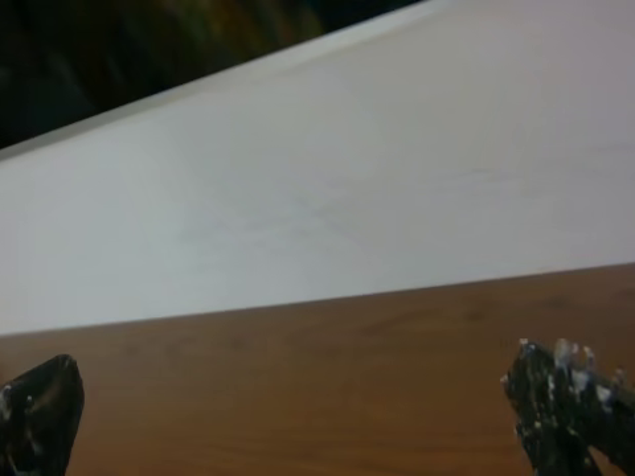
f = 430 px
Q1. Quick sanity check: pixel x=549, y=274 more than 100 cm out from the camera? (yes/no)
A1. No.

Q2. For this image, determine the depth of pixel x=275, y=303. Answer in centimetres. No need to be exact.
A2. 71 cm.

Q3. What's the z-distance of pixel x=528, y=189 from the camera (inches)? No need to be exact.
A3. 22 in.

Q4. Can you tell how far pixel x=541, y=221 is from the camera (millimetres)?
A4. 580 mm.

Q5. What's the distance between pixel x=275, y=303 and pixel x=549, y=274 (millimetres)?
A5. 399 mm.

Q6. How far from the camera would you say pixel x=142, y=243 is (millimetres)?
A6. 735 mm.

